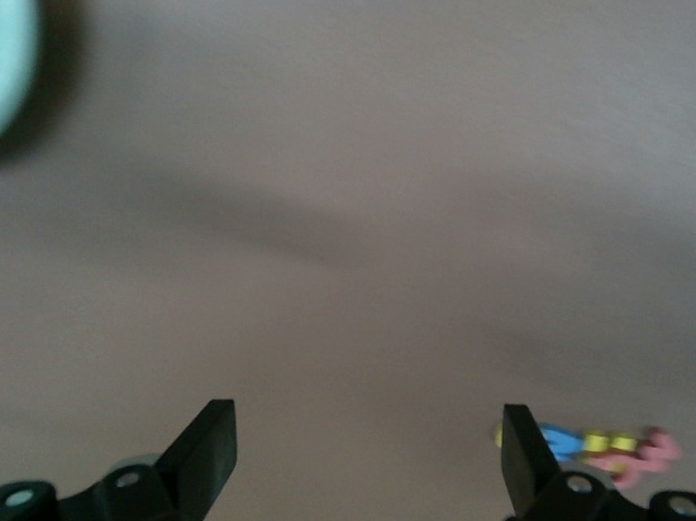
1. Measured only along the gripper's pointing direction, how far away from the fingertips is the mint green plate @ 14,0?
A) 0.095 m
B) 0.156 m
A
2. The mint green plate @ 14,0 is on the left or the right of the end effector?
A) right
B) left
B
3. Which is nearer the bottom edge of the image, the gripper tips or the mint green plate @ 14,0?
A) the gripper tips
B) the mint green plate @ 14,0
A
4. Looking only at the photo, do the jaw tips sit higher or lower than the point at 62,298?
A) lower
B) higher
A
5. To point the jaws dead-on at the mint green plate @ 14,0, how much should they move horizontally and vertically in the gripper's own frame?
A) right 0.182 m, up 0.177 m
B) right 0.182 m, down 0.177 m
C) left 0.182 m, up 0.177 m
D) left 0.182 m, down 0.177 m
C
